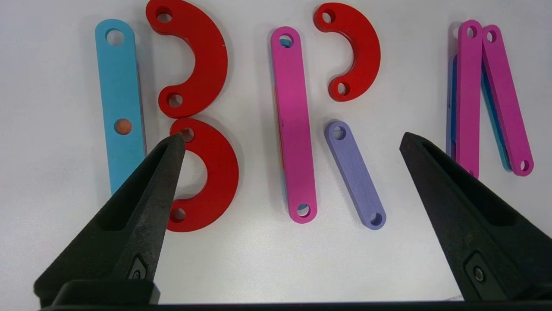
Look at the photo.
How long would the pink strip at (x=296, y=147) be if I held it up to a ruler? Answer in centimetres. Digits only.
13.3

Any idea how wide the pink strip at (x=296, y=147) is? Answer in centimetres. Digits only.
2.1

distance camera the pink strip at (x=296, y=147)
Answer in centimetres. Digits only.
19.0

